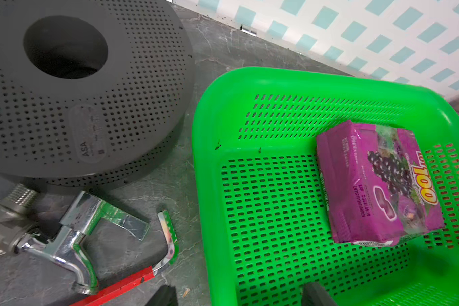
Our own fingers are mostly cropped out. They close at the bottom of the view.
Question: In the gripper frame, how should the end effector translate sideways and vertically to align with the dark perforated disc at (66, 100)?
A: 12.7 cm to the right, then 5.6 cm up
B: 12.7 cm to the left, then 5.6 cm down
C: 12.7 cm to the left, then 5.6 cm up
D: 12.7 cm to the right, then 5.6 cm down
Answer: C

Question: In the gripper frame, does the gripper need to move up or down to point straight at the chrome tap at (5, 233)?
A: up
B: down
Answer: B

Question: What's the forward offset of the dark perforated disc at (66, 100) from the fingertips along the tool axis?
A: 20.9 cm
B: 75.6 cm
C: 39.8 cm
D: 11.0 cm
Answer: D

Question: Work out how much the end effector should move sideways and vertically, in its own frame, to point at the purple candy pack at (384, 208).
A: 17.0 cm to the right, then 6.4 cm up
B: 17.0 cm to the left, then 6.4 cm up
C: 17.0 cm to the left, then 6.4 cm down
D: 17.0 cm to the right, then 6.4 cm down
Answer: D

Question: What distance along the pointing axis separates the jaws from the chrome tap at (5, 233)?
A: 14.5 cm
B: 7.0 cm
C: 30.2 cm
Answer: B

